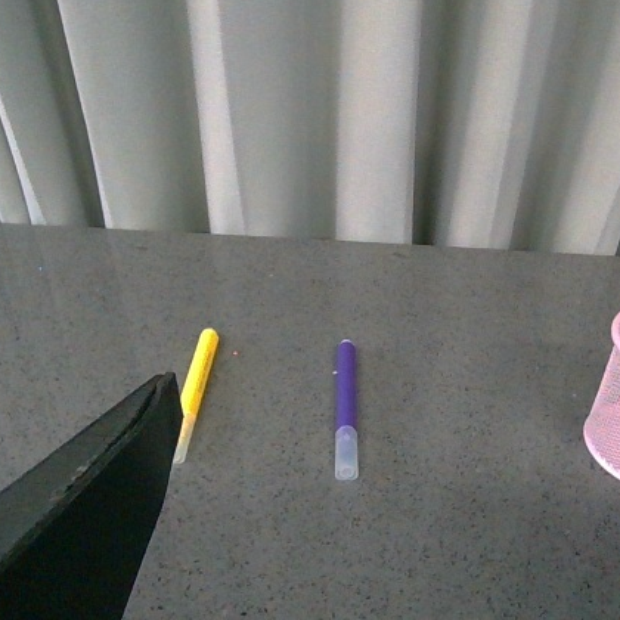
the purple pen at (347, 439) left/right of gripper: Left
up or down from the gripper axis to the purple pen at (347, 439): Down
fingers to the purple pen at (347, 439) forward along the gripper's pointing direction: 0.22 metres
